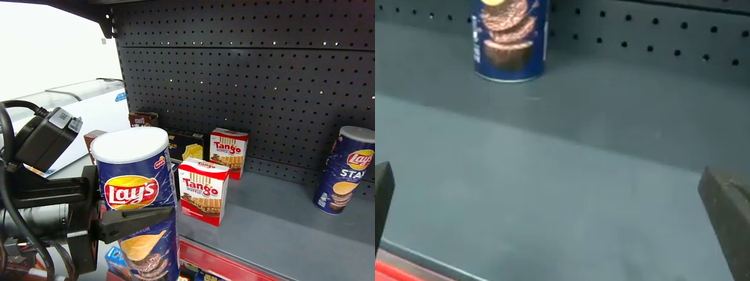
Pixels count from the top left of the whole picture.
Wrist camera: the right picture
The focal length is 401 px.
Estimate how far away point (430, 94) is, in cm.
35.0
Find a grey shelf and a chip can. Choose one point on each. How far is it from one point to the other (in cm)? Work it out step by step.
Grey shelf: at (621, 226), depth ≈ 23.1 cm
Chip can: at (512, 24), depth ≈ 34.6 cm
Gap in the image plane ≈ 17.6 cm
Depth gap = 34.6 − 23.1 = 11.5 cm
Straight-line distance = √(gap in the image plane² + depth gap²) = √(17.6² + 11.5²) = 21.0 cm
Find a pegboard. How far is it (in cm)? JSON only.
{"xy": [682, 0], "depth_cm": 37.1}
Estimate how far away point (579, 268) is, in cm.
20.8
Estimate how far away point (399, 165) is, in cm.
27.1
